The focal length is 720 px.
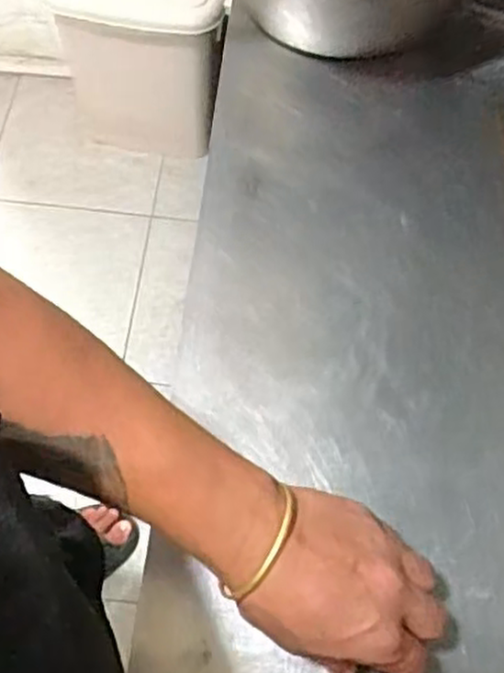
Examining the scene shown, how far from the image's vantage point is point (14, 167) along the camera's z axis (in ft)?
5.542

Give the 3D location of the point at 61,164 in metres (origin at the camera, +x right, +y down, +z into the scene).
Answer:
(-0.458, -0.412, 1.673)

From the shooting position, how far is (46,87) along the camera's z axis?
1.664 metres

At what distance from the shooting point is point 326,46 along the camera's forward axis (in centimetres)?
66.1

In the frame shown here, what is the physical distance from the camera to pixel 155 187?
63.09 inches

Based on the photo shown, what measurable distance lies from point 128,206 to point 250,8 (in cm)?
94.1

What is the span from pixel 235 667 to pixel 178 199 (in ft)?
4.015

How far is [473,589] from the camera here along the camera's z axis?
0.493 meters

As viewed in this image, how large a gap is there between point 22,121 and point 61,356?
1.503 m

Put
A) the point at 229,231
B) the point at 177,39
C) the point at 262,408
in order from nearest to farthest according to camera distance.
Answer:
the point at 262,408
the point at 229,231
the point at 177,39

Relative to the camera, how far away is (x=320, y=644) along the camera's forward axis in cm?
39.1

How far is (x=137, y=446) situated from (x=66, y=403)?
43 millimetres

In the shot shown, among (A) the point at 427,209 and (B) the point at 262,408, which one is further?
(A) the point at 427,209

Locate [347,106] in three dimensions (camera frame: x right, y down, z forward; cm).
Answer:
(9.1, -21.9, 67.9)

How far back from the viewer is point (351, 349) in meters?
0.564

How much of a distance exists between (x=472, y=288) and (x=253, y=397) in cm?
20.9

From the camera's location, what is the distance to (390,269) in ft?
2.000

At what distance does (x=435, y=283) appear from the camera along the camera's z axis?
0.605 m

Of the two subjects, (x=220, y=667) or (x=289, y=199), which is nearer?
(x=220, y=667)

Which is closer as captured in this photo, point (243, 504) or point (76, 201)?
point (243, 504)

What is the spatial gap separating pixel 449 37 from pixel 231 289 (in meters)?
0.348

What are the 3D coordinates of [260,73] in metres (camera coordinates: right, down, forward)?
(0.008, -0.256, 0.687)

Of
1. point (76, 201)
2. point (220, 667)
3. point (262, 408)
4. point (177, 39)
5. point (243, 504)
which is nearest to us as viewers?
point (243, 504)
